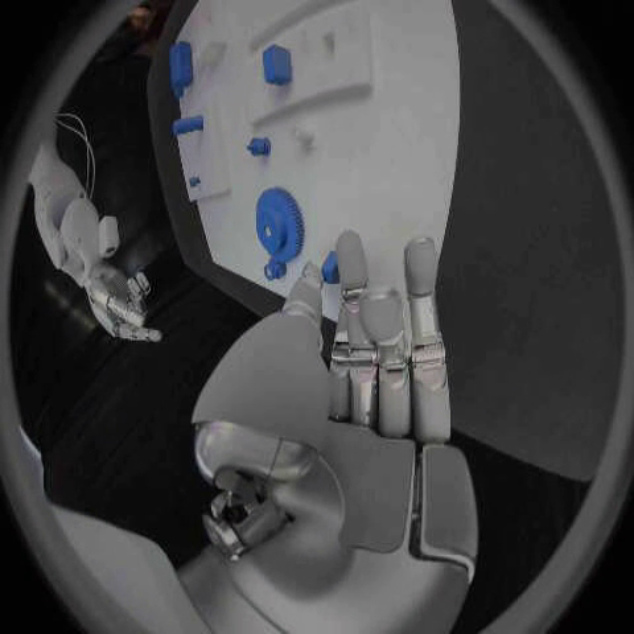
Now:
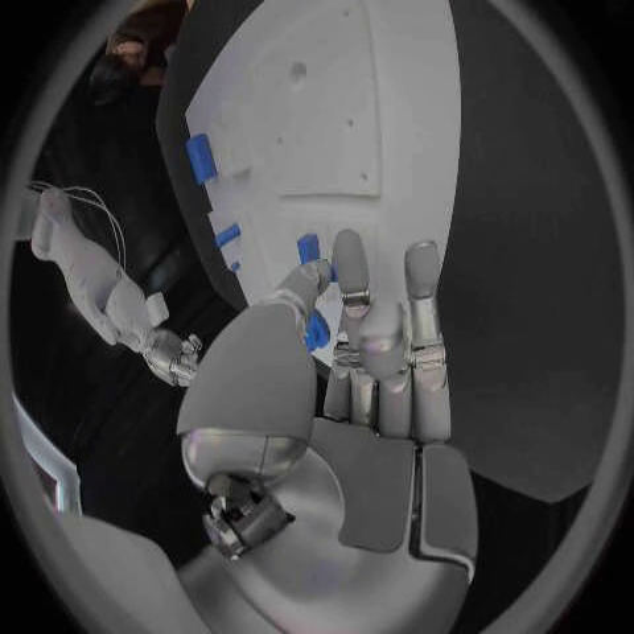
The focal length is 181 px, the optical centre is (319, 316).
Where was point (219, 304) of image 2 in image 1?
[194, 294]
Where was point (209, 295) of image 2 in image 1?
[184, 283]
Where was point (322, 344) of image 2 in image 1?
[290, 249]
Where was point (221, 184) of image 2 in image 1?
[194, 87]
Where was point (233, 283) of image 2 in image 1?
[198, 233]
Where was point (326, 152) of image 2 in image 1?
out of view
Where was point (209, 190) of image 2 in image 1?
[183, 108]
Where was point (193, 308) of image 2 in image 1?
[166, 296]
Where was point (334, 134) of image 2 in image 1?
out of view
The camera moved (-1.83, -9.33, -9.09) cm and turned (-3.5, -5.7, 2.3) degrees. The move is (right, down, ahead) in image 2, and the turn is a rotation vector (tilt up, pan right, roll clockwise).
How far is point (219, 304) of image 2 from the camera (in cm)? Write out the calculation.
Match in image 1: (194, 294)
Lens distortion: too large to triangulate
Estimated depth: about 131.8 cm
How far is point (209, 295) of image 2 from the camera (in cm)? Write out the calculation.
Match in image 1: (184, 283)
Lens distortion: too large to triangulate
Estimated depth: about 132.5 cm
